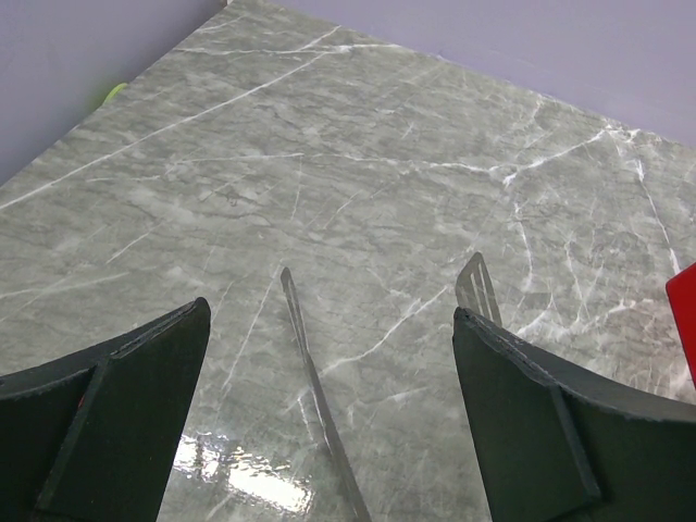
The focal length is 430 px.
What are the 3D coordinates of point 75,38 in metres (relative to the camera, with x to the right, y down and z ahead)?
(-0.200, -0.166, 0.310)

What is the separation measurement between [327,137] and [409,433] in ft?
0.768

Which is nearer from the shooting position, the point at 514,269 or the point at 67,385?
the point at 67,385

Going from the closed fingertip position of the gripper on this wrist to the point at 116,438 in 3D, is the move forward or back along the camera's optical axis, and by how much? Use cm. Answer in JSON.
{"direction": "back", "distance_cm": 5.8}

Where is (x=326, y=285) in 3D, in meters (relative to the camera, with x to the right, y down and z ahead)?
(-0.012, 0.014, 0.267)

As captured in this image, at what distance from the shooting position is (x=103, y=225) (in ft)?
0.873

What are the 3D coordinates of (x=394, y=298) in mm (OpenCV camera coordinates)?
(30, 22, 270)

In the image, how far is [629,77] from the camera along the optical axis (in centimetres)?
41.0

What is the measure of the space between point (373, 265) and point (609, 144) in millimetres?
296

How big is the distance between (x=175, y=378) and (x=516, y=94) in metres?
0.438

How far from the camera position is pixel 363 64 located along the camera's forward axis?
419mm

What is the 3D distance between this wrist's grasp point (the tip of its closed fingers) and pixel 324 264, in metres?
0.128

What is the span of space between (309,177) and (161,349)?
22.5cm

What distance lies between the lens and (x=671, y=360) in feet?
0.910

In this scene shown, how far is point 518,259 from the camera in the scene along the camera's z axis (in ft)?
1.005

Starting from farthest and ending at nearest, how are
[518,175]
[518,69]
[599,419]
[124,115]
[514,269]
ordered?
[518,69]
[518,175]
[124,115]
[514,269]
[599,419]

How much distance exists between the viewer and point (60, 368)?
86 millimetres

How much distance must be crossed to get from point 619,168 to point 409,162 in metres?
0.207

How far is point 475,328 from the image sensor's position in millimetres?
124

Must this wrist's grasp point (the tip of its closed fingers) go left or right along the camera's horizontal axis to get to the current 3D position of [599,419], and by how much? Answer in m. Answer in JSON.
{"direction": "right", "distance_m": 0.044}

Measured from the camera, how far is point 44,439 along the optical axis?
0.227ft

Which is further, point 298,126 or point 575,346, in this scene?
point 298,126

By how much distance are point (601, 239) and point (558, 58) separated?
204 millimetres

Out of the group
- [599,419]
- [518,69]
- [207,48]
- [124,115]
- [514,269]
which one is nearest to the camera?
[599,419]

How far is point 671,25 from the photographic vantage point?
0.370m

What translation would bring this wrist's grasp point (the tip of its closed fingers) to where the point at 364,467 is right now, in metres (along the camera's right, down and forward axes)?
(0.015, 0.083, 0.061)

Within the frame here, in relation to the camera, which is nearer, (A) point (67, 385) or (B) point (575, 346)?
(A) point (67, 385)
